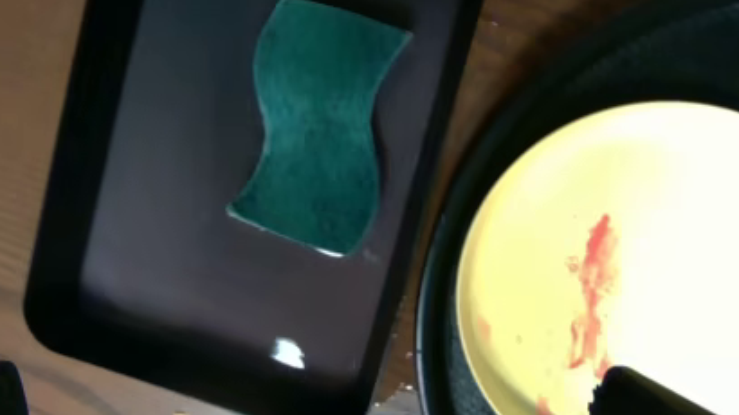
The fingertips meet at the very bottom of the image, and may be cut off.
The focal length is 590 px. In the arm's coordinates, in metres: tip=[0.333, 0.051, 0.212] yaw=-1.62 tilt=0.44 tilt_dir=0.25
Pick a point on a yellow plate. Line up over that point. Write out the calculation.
Yellow plate: at (671, 257)
Where the gripper would land: (360, 242)
Error right in the picture ≈ 0.153 m
Error up in the picture ≈ -0.005 m
Picture right, in the arm's axes = (cos(yaw), sin(yaw)) = (cos(-1.62), sin(-1.62)) = (-0.049, -0.999)
Picture up, in the arm's axes = (-sin(yaw), cos(yaw)) = (0.999, -0.049)
Move = error right × picture right + error up × picture up = 0.153 × (-0.049, -0.999) + (-0.005) × (0.999, -0.049) = (-0.012, -0.153) m
Goal = tip + move = (0.333, 0.051) + (-0.012, -0.153) = (0.321, -0.102) m
Distance to move = √((-0.012)² + (-0.153)²) = 0.153 m
Lined up already (within 0.02 m)? 0.153 ≥ 0.02, so no
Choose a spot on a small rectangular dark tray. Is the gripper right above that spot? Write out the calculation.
Small rectangular dark tray: at (170, 296)
Where the gripper would land: (360, 242)
Error right in the picture ≈ -0.108 m
Error up in the picture ≈ -0.038 m
Picture right, in the arm's axes = (cos(yaw), sin(yaw)) = (cos(-1.62), sin(-1.62)) = (-0.049, -0.999)
Picture up, in the arm's axes = (-sin(yaw), cos(yaw)) = (0.999, -0.049)
Move = error right × picture right + error up × picture up = -0.108 × (-0.049, -0.999) + (-0.038) × (0.999, -0.049) = (-0.033, 0.110) m
Goal = tip + move = (0.333, 0.051) + (-0.033, 0.110) = (0.300, 0.161) m
Distance to move = √((-0.033)² + 0.110²) = 0.115 m
Lined up (within 0.02 m)? 0.115 ≥ 0.02, so no
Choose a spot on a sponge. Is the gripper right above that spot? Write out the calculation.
Sponge: at (327, 49)
Where the gripper would land: (360, 242)
Error right in the picture ≈ -0.017 m
Error up in the picture ≈ 0.093 m
Picture right, in the arm's axes = (cos(yaw), sin(yaw)) = (cos(-1.62), sin(-1.62)) = (-0.049, -0.999)
Picture up, in the arm's axes = (-sin(yaw), cos(yaw)) = (0.999, -0.049)
Move = error right × picture right + error up × picture up = -0.017 × (-0.049, -0.999) + 0.093 × (0.999, -0.049) = (0.094, 0.012) m
Goal = tip + move = (0.333, 0.051) + (0.094, 0.012) = (0.427, 0.063) m
Distance to move = √(0.094² + 0.012²) = 0.095 m
Lined up (within 0.02 m)? 0.095 ≥ 0.02, so no
